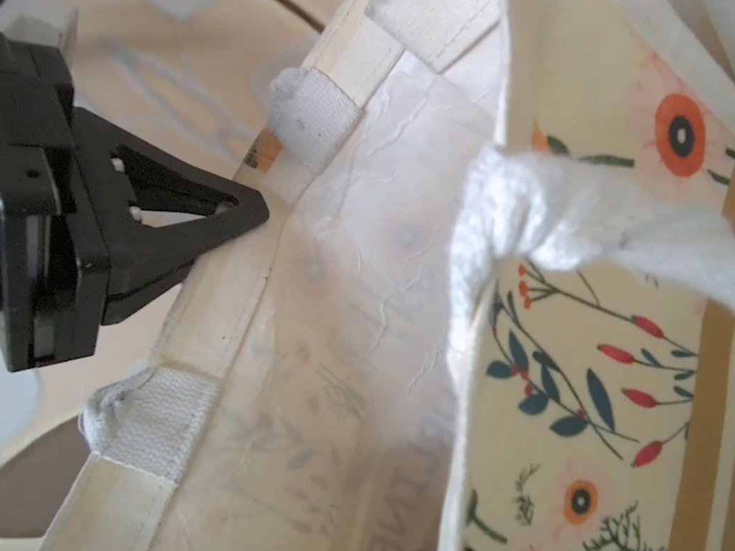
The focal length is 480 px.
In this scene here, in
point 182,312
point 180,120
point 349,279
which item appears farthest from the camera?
point 180,120

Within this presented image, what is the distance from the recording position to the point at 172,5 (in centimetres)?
28.2

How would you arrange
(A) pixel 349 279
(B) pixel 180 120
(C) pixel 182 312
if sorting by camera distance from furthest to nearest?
1. (B) pixel 180 120
2. (A) pixel 349 279
3. (C) pixel 182 312

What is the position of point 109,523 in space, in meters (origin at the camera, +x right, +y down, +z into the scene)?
(-0.093, 0.086, 0.186)

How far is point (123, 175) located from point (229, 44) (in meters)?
0.135

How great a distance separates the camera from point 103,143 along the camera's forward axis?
0.196 meters

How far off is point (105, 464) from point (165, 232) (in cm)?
8.4

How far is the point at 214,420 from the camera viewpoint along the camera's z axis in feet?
0.710

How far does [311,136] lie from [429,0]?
84mm

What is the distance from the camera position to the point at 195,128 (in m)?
0.300

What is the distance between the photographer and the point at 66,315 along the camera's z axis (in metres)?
0.180

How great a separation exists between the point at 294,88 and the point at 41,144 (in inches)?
4.10

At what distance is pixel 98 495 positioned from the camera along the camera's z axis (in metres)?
0.188

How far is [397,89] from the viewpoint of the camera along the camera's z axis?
0.705 ft

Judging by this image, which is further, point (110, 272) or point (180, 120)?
point (180, 120)

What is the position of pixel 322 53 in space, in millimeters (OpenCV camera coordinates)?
(-17, -90, 219)

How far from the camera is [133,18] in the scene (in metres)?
0.279

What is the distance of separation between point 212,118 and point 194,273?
119 mm

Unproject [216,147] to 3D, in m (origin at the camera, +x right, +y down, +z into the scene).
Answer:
(-0.086, -0.070, 0.307)

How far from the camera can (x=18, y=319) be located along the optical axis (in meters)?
0.173

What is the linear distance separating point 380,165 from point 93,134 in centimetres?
11.4

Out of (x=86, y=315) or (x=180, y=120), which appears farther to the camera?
(x=180, y=120)
